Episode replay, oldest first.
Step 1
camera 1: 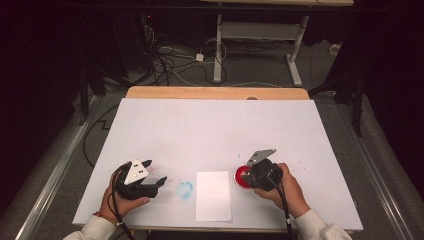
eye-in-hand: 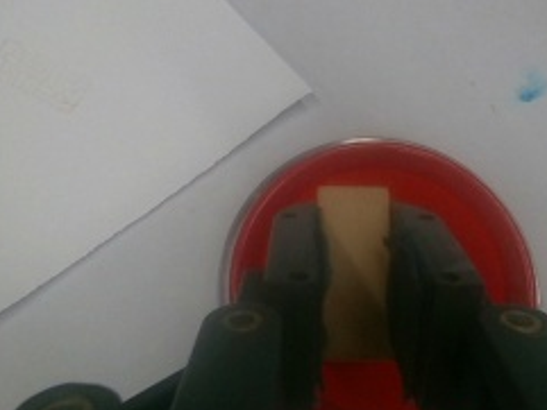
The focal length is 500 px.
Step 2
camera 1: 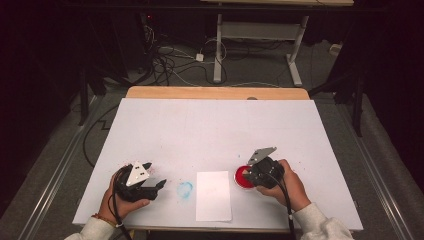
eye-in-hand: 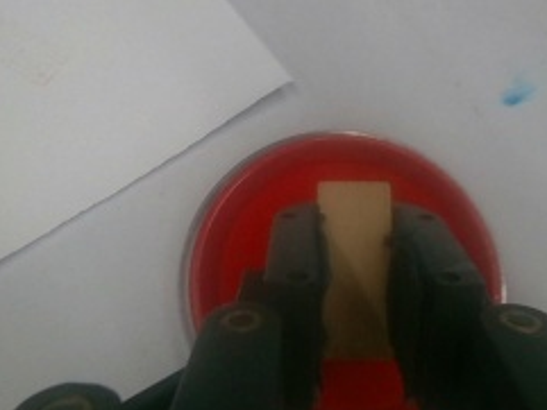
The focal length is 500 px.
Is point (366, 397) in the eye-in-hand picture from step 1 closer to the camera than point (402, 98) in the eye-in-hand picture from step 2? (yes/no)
yes
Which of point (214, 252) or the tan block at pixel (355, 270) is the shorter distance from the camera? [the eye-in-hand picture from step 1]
the tan block at pixel (355, 270)
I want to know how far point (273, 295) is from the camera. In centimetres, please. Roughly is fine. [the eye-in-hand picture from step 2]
around 8 centimeters
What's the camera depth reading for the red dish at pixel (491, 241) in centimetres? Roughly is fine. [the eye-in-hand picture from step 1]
around 12 centimeters
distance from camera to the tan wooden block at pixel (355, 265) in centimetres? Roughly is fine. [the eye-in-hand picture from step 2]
around 9 centimeters
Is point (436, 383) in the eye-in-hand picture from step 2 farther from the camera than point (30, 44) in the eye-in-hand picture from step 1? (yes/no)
no
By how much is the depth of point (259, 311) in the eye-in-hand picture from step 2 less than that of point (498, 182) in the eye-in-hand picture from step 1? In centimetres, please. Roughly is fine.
7 centimeters
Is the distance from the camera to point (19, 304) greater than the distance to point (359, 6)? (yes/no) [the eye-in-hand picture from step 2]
no
